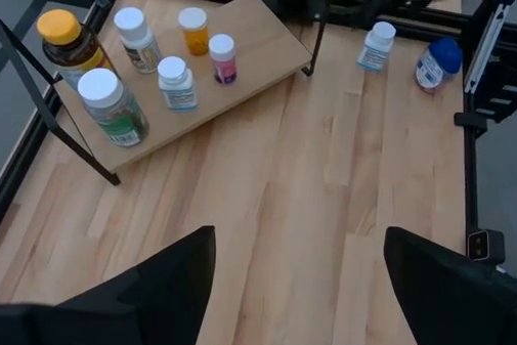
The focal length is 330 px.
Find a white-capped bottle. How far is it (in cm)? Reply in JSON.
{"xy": [135, 34], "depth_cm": 48.9}
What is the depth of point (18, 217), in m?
0.508
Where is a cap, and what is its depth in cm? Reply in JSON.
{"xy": [99, 83], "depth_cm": 41.4}
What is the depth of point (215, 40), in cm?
49.8
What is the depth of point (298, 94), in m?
0.621
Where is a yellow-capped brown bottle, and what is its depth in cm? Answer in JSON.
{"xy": [74, 51], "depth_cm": 44.0}
